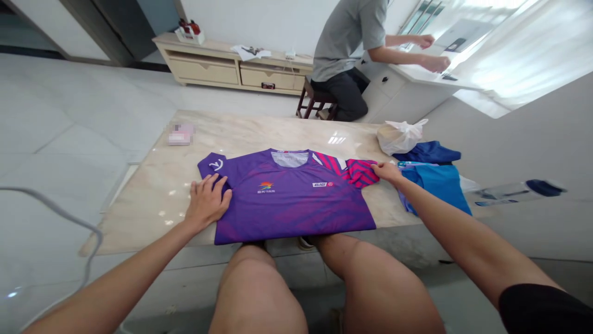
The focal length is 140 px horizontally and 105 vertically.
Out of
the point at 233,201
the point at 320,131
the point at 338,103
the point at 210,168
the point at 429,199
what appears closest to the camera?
the point at 429,199

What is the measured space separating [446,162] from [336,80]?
35.93 inches

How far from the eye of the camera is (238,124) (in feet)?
2.17

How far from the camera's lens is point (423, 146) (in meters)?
0.71

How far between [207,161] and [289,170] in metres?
0.29

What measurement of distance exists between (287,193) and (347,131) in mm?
557

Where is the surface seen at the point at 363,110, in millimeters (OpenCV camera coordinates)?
(506, -554, 1045)

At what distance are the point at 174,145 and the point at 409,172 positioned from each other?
88.0cm

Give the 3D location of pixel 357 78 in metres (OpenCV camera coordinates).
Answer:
(0.547, -1.025, 1.247)

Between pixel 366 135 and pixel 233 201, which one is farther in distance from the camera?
pixel 366 135

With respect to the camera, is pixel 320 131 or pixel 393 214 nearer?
pixel 393 214

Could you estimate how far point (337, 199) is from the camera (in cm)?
48.9

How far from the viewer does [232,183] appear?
0.47m

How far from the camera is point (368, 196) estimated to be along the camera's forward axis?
0.52m

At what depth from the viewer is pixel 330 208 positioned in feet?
1.52

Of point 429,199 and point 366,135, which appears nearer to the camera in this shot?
point 429,199

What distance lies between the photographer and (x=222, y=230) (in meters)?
0.37

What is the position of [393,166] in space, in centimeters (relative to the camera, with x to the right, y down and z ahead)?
(34.9, -0.6, 50.6)

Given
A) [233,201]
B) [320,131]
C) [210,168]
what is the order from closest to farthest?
[233,201] < [210,168] < [320,131]

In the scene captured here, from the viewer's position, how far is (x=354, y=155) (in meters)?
0.65

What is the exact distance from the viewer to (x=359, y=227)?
1.454ft

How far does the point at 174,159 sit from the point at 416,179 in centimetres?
86.3

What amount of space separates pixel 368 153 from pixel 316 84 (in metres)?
0.81
